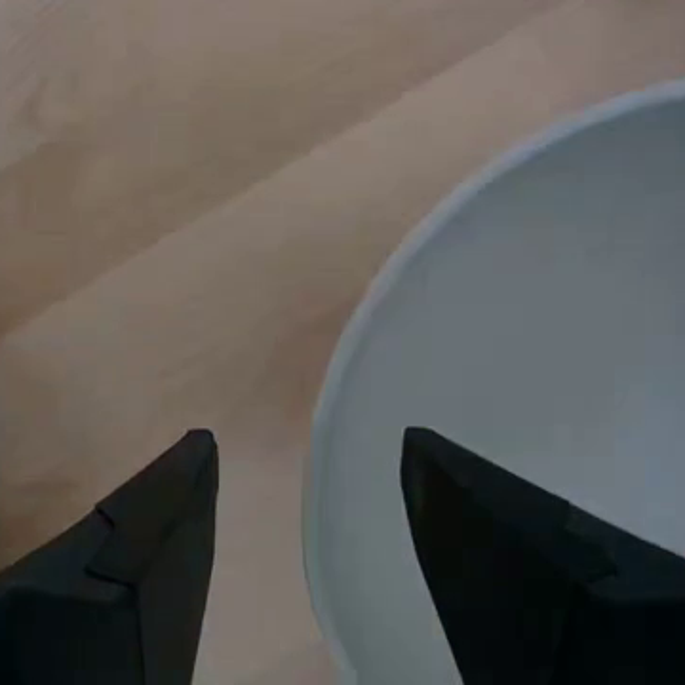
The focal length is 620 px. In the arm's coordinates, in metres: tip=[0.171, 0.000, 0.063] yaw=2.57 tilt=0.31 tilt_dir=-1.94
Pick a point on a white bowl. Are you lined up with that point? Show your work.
White bowl: pixel (630, 362)
Spot straight below the gripper: (305, 400)
Gap right in the picture: about 0.088 m
Gap up in the picture: about 0.013 m
Picture right, in the arm's axes = (cos(yaw), sin(yaw)) = (cos(2.57), sin(2.57)) = (-0.841, 0.541)
Picture up, in the arm's axes = (-sin(yaw), cos(yaw)) = (-0.541, -0.841)
Move = gap right * picture right + gap up * picture up = 0.088 * (-0.841, 0.541) + 0.013 * (-0.541, -0.841) = (-0.081, 0.037) m
Goal = tip + move = (0.171, 0.000) + (-0.081, 0.037) = (0.090, 0.037) m
Length of the move = sqrt((-0.081)^2 + 0.037^2) = 0.089 m
Lined up (within 0.02 m)? 0.089 >= 0.02, so no
